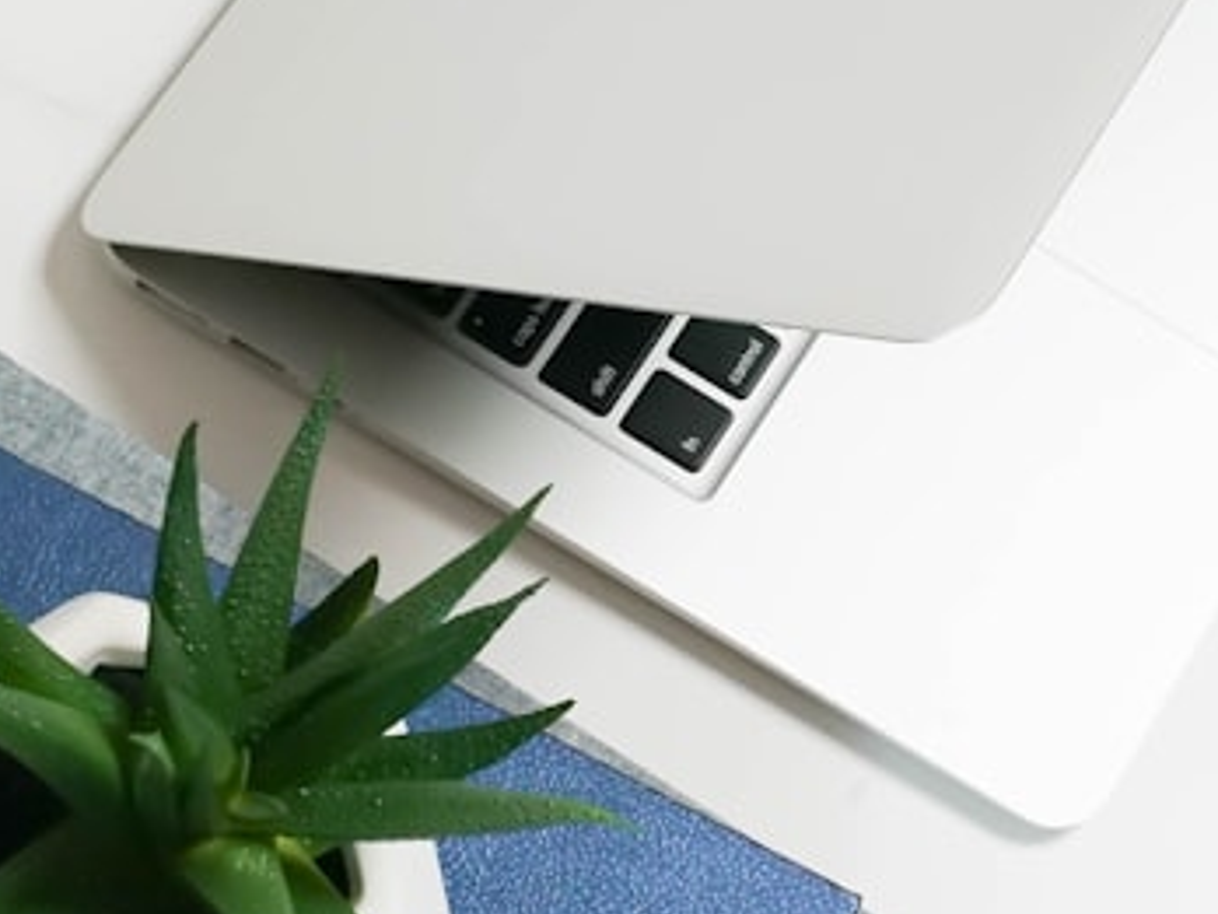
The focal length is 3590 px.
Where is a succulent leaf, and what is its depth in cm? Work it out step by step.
Pixel: (428, 810)
Opposite edges: (292, 810), (614, 814)
Apparent span = sqrt((614 - 292)^2 + (814 - 810)^2) = 322 px
Actual span: about 5.7 cm
Distance from the camera = focal length * actual span / apparent span = 3590 * 5.7 / 322 = 63.5 cm
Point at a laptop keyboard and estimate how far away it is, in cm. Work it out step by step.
Pixel: (614, 369)
Opposite edges: (344, 274), (764, 411)
Apparent span = sqrt((764 - 344)^2 + (411 - 274)^2) = 442 px
Actual span: about 11.0 cm
Distance from the camera = focal length * actual span / apparent span = 3590 * 11.0 / 442 = 89.3 cm
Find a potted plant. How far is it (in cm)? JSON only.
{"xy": [176, 849], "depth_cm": 63.0}
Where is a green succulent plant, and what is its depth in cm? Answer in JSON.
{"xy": [229, 768], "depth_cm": 63.4}
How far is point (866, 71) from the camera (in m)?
0.795
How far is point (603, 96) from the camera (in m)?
0.803
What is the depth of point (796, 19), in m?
0.803
